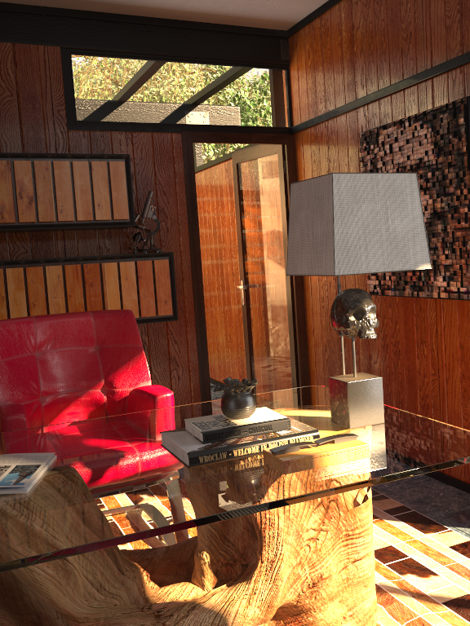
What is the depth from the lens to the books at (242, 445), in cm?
201.8
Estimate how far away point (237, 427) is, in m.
2.02
